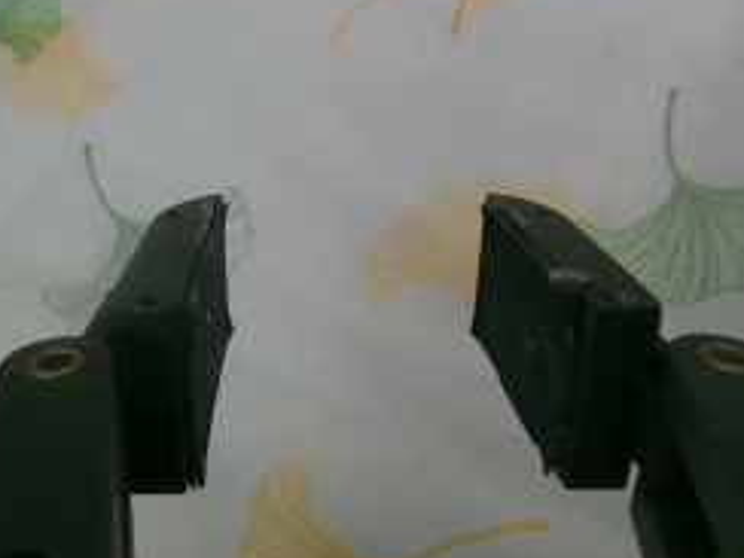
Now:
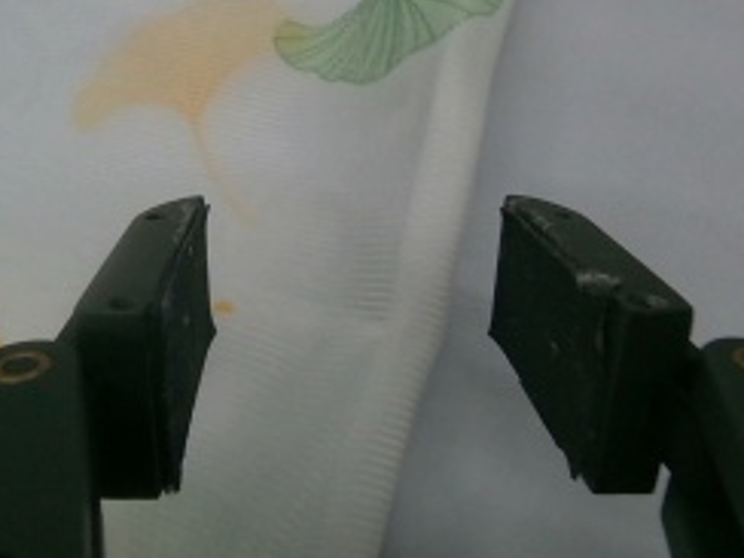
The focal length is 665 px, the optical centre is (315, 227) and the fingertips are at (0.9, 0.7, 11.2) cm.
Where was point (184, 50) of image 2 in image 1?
[470, 232]
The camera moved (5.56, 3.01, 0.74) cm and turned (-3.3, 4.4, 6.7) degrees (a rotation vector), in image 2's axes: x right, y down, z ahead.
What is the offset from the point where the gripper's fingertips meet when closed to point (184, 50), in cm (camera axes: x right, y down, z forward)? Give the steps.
Match in image 1: (470, 232)
Lens distortion: small
Corrected for the turn = (470, 232) rotated by (3.3, -4.4, -6.7) degrees = (415, 179)
Disparity in x = 415 − 184 = 231 px
Pixels from centre = 415 − 315 = 100 px
Depth = (focal length × move right − pixels from centre × move ahead) / disparity = (665 × 5.56 − 100 × 0.74) / 231 = (3697.4 − 74) / 231 = 3623.4 / 231 = 15.7 cm
Right of the camera = (x − centre x) × depth / focal length = (184 − 315) × 15.7 / 665 = -3.1 cm
Down from the camera = (y − centre y) × depth / focal length = (50 − 227) × 15.7 / 665 = -4.2 cm
Offset = (right, down, depth) − fingertips = (-3.1, -4.2, 15.7) − (0.9, 0.7, 11.2) = (-4.0, -4.9, 4.5) cm
Would closing now pinch that exact spot? no
